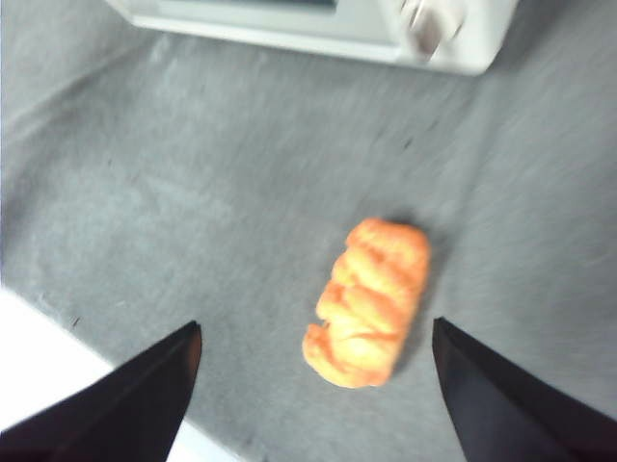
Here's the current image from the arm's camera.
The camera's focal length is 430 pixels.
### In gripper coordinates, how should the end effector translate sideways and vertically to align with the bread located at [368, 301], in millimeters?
31 to the right, then 64 down

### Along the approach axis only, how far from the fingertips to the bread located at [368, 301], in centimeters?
12.6

